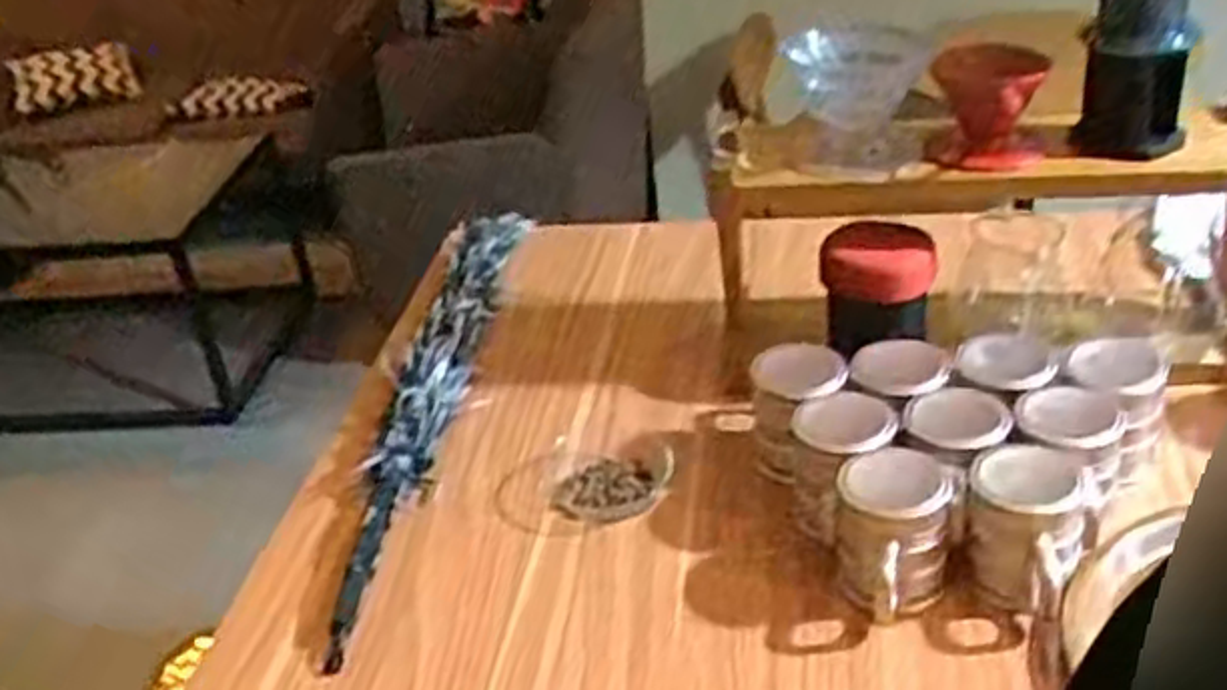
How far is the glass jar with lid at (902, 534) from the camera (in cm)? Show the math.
Endpoints: (889, 447), (889, 621)
Physical size: about 11.7 cm
Apparent size = 621 - 447 = 174 px
Focal length: about 1200 px
Depth = focal length * physical size / apparent size = 1200 * 11.7 / 174 = 80.7 cm
